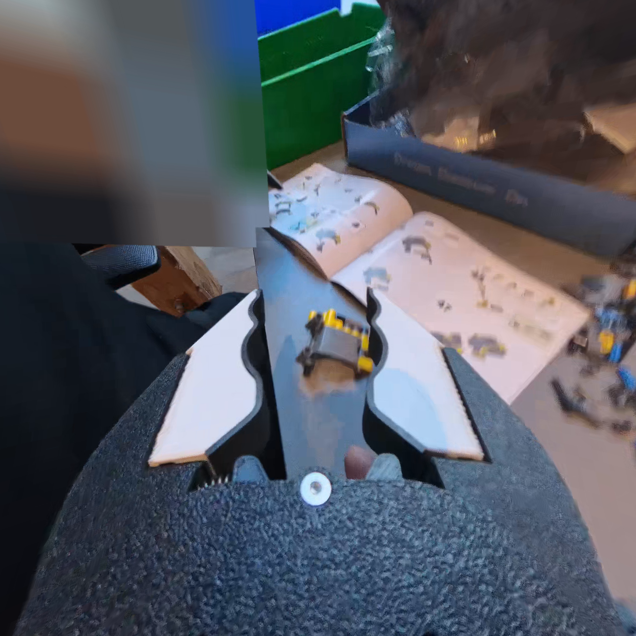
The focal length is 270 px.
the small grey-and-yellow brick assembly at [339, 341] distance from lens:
214 mm.
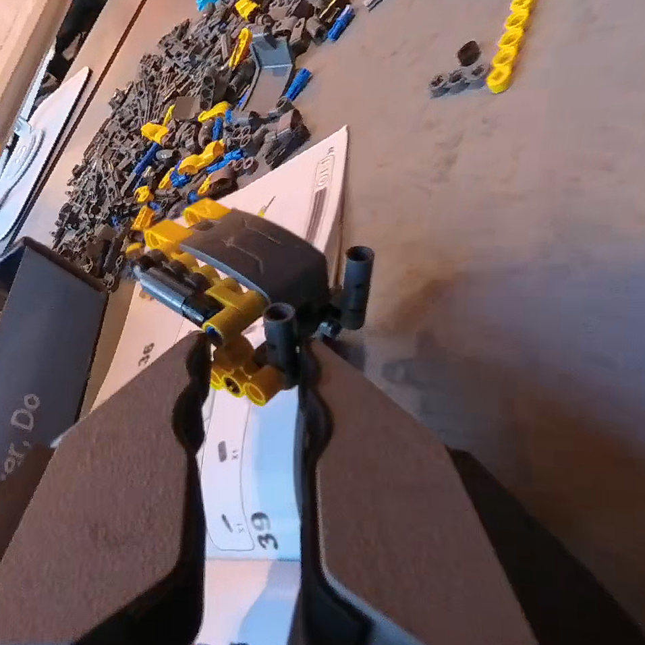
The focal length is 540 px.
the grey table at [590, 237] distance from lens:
157 mm.
